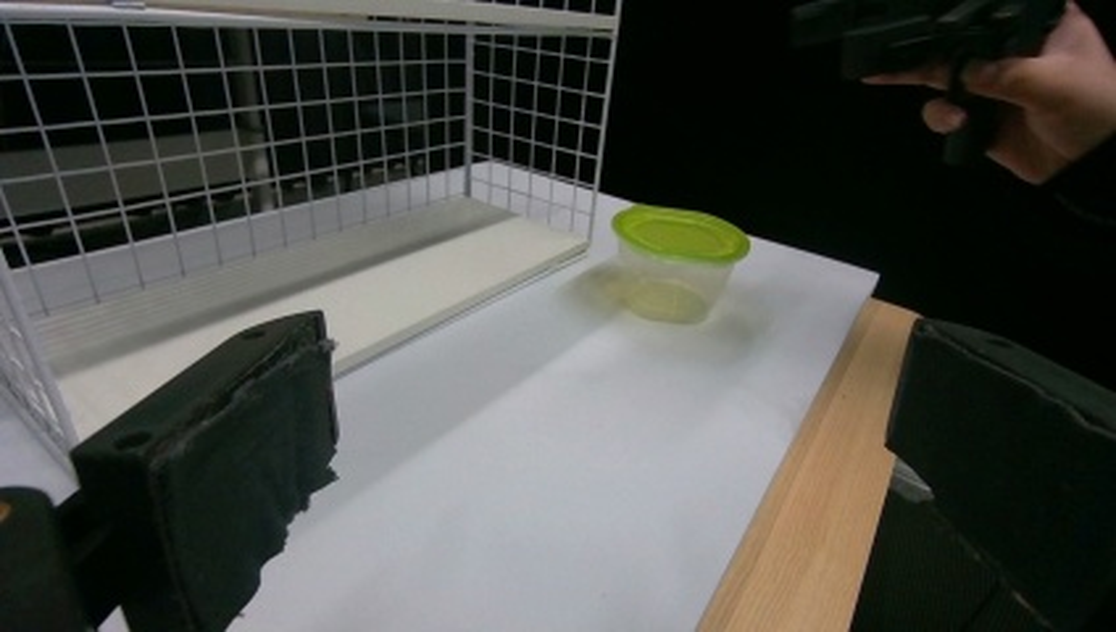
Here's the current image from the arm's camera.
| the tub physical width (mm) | 81 |
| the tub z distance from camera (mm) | 392 |
